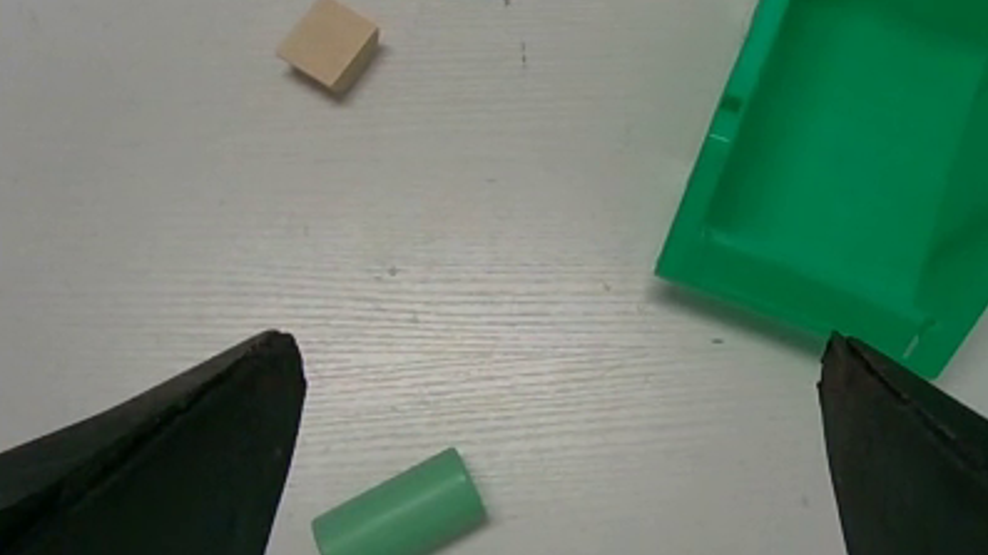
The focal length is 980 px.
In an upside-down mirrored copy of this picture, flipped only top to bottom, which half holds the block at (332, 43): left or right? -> left
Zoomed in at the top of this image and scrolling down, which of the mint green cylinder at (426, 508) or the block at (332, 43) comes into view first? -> the block
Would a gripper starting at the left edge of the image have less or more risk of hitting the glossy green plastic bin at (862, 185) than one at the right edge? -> less
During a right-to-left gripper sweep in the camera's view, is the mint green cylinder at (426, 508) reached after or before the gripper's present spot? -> after
